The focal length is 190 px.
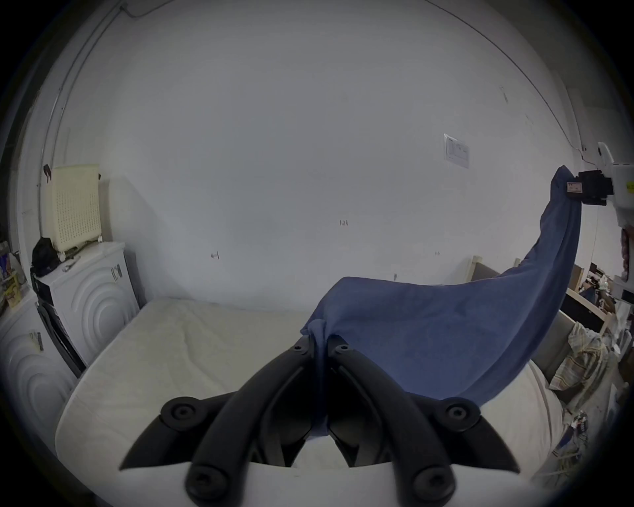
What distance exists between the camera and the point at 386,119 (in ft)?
2.428

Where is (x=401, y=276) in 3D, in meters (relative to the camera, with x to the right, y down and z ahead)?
(0.480, 0.129, 1.008)

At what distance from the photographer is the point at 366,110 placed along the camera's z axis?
72.2 centimetres

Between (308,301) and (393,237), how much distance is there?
1.873ft

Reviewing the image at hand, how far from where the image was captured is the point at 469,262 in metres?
1.020

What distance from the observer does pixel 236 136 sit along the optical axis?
72.0cm

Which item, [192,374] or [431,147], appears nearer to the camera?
[192,374]

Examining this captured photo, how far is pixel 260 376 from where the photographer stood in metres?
0.064

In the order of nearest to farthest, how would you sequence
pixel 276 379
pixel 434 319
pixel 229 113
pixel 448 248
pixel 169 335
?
pixel 276 379 → pixel 434 319 → pixel 169 335 → pixel 229 113 → pixel 448 248

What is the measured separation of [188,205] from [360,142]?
904mm

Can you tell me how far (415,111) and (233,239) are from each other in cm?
116.9

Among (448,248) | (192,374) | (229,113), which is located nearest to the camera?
(192,374)

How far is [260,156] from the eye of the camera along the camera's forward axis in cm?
76.2

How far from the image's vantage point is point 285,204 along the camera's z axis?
84.2 centimetres

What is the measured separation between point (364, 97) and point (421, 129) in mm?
349

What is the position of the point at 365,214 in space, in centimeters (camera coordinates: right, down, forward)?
(23.4, -19.5, 88.4)

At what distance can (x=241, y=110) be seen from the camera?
0.677 meters

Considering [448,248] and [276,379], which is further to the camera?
[448,248]

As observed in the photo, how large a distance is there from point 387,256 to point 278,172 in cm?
69.0

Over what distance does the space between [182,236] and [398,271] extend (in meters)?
1.206

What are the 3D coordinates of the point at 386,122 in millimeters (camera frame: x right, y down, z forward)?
(341, -650, 746)

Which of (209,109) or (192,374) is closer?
(192,374)

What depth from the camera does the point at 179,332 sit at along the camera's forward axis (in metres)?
0.628
